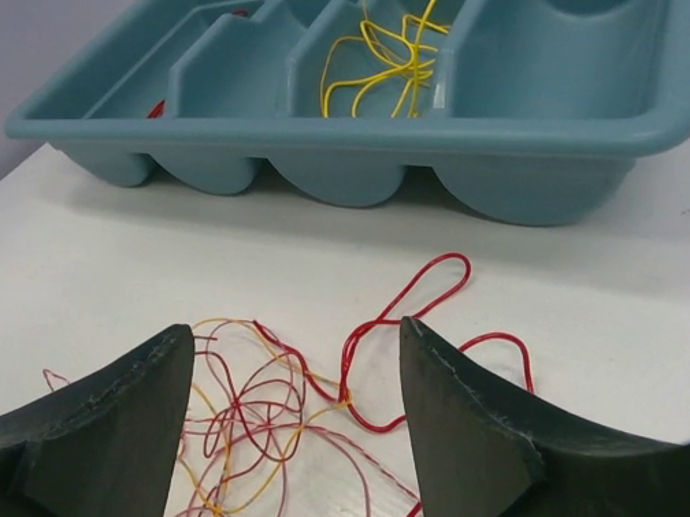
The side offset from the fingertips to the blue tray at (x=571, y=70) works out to 19.8 centimeters right.
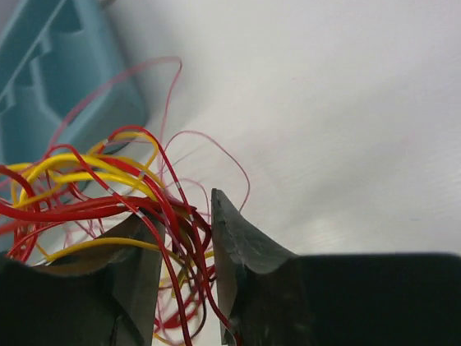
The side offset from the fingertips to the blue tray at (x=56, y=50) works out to 20.2 centimeters left.
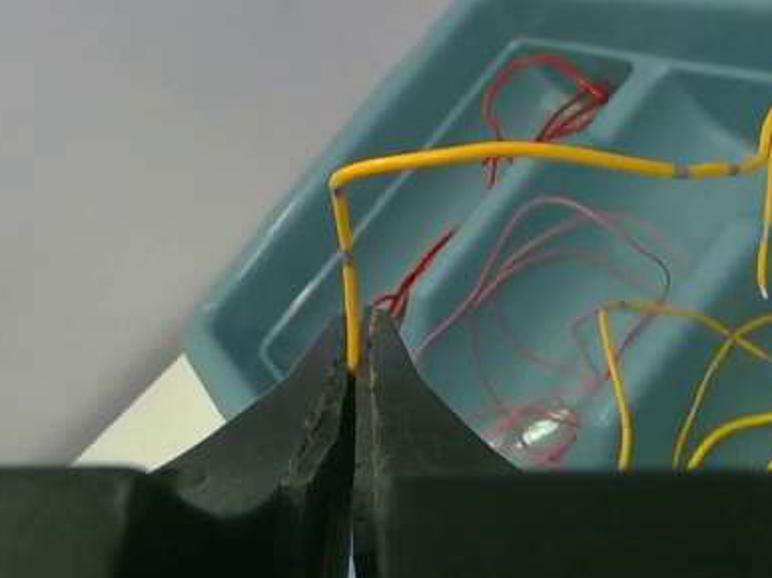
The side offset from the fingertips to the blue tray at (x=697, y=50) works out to 15.1 centimeters right.
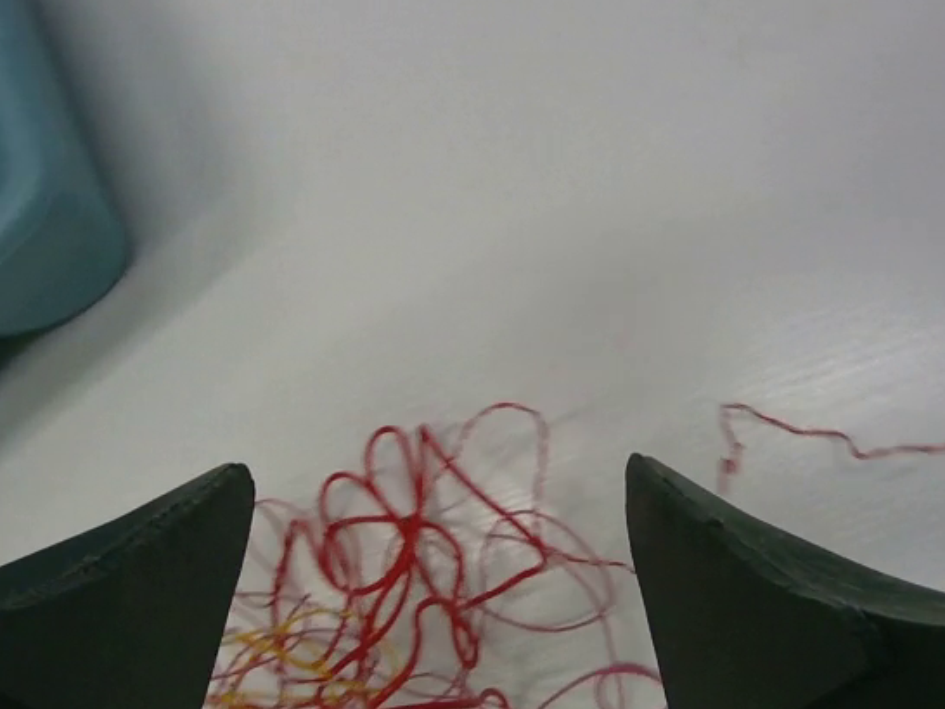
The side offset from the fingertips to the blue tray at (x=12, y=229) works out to 17.0 centimeters left.
